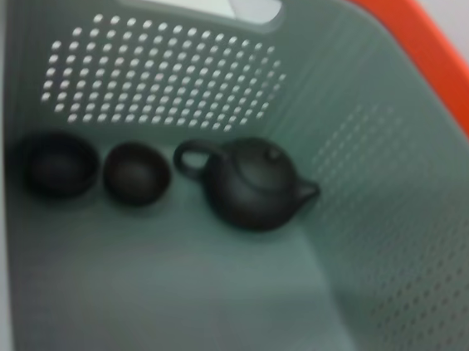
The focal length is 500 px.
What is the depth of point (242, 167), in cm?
37.3
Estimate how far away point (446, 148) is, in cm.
30.6
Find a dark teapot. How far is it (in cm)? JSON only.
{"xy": [246, 185], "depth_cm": 37.4}
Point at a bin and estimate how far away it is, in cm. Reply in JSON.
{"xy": [163, 69], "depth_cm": 34.7}
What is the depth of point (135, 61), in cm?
33.4
